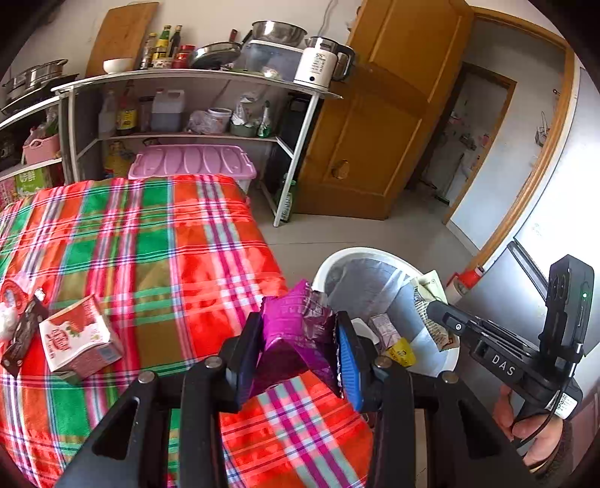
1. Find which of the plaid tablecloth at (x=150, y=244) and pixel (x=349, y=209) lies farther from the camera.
The farther one is pixel (x=349, y=209).
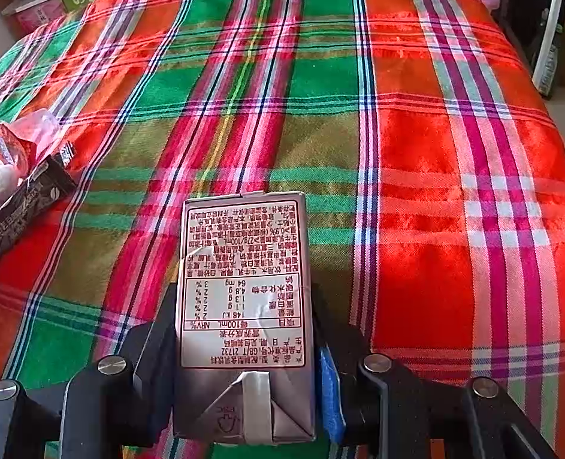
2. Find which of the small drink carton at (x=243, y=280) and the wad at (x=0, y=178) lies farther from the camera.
The farther one is the wad.
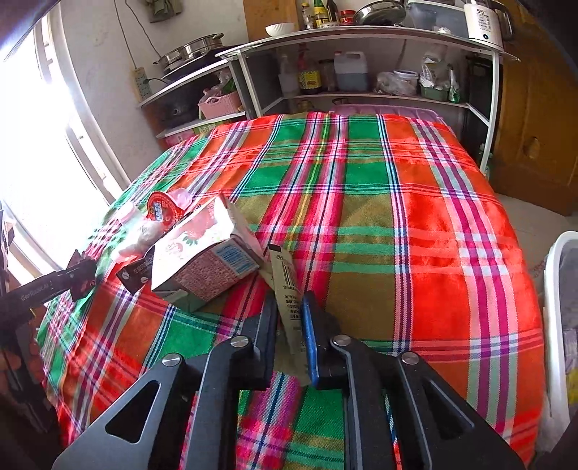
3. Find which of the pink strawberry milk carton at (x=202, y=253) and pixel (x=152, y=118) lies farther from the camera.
The farther one is pixel (x=152, y=118).
